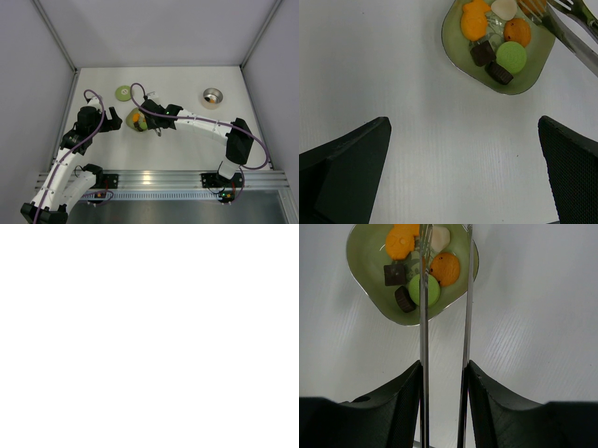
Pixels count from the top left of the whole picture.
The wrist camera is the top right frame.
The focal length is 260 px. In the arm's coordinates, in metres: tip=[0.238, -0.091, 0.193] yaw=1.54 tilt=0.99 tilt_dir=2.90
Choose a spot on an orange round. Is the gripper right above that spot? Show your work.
Orange round: at (517, 32)
Spot straight below the gripper: (418, 117)
Offset right in the image ≈ 0.132 m
Offset up in the image ≈ 0.115 m
Image right, in the arm's axes = (cos(yaw), sin(yaw)) = (cos(1.54), sin(1.54)) = (0.031, 1.000)
Image up, in the arm's axes = (-sin(yaw), cos(yaw)) = (-1.000, 0.031)
Move = offset right × image right + offset up × image up = 0.132 × (0.031, 1.000) + 0.115 × (-1.000, 0.031) = (-0.111, 0.136) m
New position = tip + move = (0.238, -0.091) + (-0.111, 0.136) = (0.127, 0.045) m
Length of the move = √((-0.111)² + 0.136²) = 0.176 m
Lined up (within 0.02 m)? 0.176 ≥ 0.02, so no
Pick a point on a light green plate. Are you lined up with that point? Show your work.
Light green plate: at (453, 40)
Spot straight below the gripper: (418, 117)
Offset right in the image ≈ 0.041 m
Offset up in the image ≈ 0.097 m
Image right, in the arm's axes = (cos(yaw), sin(yaw)) = (cos(1.54), sin(1.54)) = (0.031, 1.000)
Image up, in the arm's axes = (-sin(yaw), cos(yaw)) = (-1.000, 0.031)
Move = offset right × image right + offset up × image up = 0.041 × (0.031, 1.000) + 0.097 × (-1.000, 0.031) = (-0.096, 0.044) m
New position = tip + move = (0.238, -0.091) + (-0.096, 0.044) = (0.142, -0.047) m
Length of the move = √((-0.096)² + 0.044²) = 0.106 m
Lined up (within 0.02 m)? 0.106 ≥ 0.02, so no
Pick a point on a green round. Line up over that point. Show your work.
Green round: at (511, 56)
Spot straight below the gripper: (418, 117)
Offset right in the image ≈ 0.120 m
Offset up in the image ≈ 0.081 m
Image right, in the arm's axes = (cos(yaw), sin(yaw)) = (cos(1.54), sin(1.54)) = (0.031, 1.000)
Image up, in the arm's axes = (-sin(yaw), cos(yaw)) = (-1.000, 0.031)
Move = offset right × image right + offset up × image up = 0.120 × (0.031, 1.000) + 0.081 × (-1.000, 0.031) = (-0.077, 0.123) m
New position = tip + move = (0.238, -0.091) + (-0.077, 0.123) = (0.161, 0.032) m
Length of the move = √((-0.077)² + 0.123²) = 0.145 m
Lined up before the move (within 0.02 m)? 0.145 ≥ 0.02, so no
